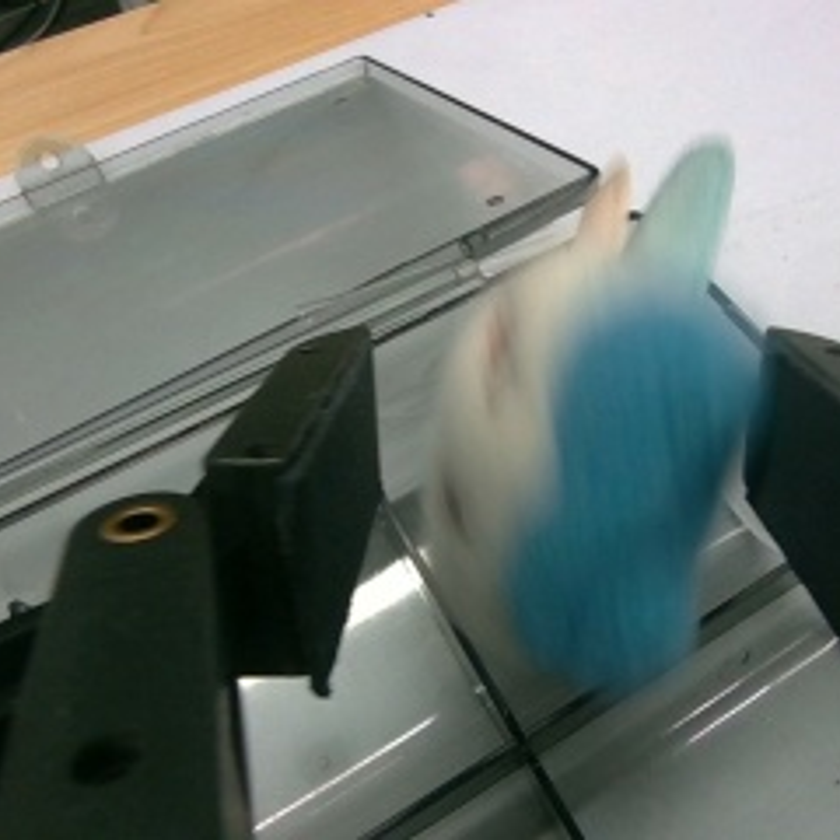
depth reading for the small felt toy	0.103m
the small felt toy long side	0.066m
